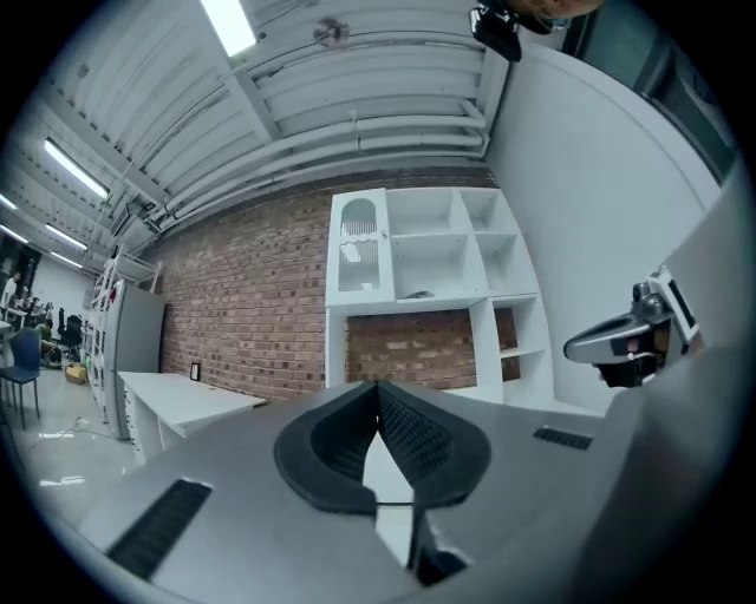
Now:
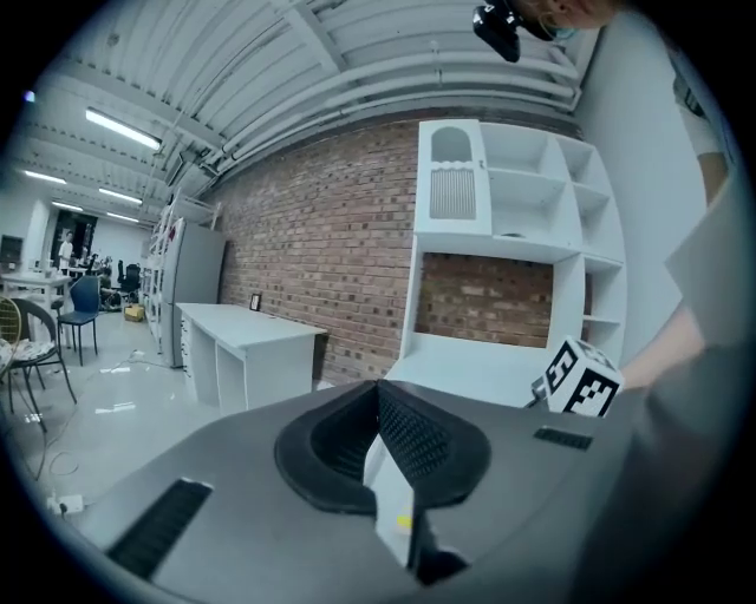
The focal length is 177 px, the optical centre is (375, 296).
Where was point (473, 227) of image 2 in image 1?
[377, 295]
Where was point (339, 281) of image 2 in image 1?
[272, 349]
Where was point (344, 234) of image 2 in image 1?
[274, 301]
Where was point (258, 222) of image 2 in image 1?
[195, 287]
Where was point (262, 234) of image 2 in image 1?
[199, 300]
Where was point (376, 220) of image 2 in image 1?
[302, 287]
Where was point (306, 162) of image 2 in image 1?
[241, 227]
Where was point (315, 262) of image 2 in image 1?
[249, 330]
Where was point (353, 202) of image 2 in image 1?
[282, 270]
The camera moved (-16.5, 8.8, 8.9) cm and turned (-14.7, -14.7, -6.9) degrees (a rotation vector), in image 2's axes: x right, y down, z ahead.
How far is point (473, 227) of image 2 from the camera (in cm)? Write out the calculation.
Same point in image 1: (377, 295)
Lens distortion: too large to triangulate
Depth ~ 60.4 cm
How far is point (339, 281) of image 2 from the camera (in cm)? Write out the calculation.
Same point in image 1: (272, 349)
Lens distortion: too large to triangulate
Depth ~ 116.5 cm
